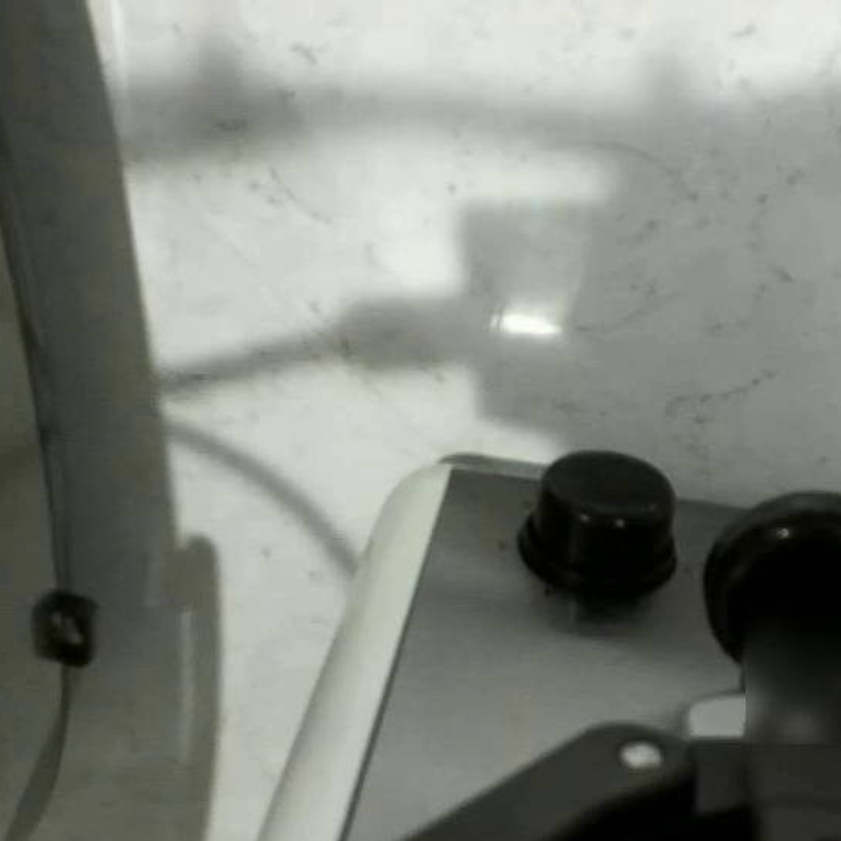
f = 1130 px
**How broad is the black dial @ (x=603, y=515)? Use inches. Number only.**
1.1

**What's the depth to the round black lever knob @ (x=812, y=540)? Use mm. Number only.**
163

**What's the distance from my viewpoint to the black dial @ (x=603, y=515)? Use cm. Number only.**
19.3

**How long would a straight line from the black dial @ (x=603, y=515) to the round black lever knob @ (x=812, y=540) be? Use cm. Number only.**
4.3

